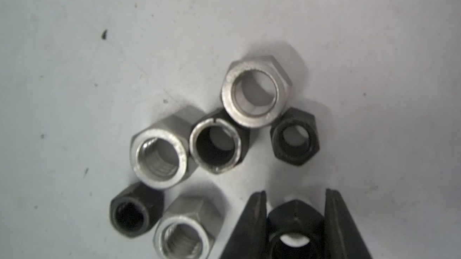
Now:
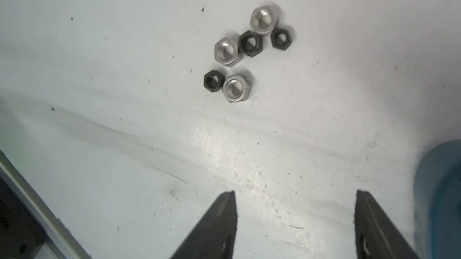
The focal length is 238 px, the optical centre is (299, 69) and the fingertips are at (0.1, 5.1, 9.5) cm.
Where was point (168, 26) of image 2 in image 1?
[27, 68]
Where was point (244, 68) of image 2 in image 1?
[210, 182]
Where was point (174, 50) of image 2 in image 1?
[42, 123]
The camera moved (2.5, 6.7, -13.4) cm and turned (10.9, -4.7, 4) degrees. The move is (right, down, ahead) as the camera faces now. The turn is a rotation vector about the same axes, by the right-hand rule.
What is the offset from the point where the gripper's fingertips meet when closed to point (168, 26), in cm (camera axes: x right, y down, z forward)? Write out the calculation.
Match in image 1: (27, 68)
Lens distortion: small
Corrected for the turn = (27, 68) rotated by (-10.9, 4.7, -4) degrees = (65, 129)
Disparity in x = 65 - 168 = -103 px
Pixels from centre = 65 - 299 = -234 px
Depth = (focal length × move right - pixels from centre × move ahead) / disparity = (238 × 2.5 - (-234) × (-13.4)) / (-103) = (595 - 3135.6) / (-103) = -2540.6 / (-103) = 24.7 cm
Right of the camera ≈ -13.6 cm
Down from the camera ≈ -4.2 cm
Offset = (right, down, depth) - fingertips = (-13.6, -4.2, 24.7) - (0.1, 5.1, 9.5) = (-13.7, -9.3, 15.2) cm
If I closed now, would that point be between the fingertips? no
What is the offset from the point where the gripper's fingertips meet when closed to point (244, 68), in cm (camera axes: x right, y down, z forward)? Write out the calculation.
Match in image 1: (210, 182)
Lens distortion: small
Corrected for the turn = (210, 182) rotated by (-10.9, 4.7, -4) degrees = (233, 246)
Disparity in y = 246 - 68 = 178 px
Pixels from centre = 246 - 69 = 177 px
Depth = (focal length × move down - pixels from centre × move ahead) / disparity = (238 × 6.7 - 177 × (-13.4)) / 178 = (1594.6 - (-2371.8)) / 178 = 3966.4 / 178 = 22.3 cm
Right of the camera = (x - centre x) × depth / focal length = (244 - 299) × 22.3 / 238 = -5.2 cm
Down from the camera = (y - centre y) × depth / focal length = (68 - 69) × 22.3 / 238 = -0.1 cm
Offset = (right, down, depth) - fingertips = (-5.2, -0.1, 22.3) - (0.1, 5.1, 9.5) = (-5.3, -5.2, 12.8) cm
If I closed now, would that point be between the fingertips? no
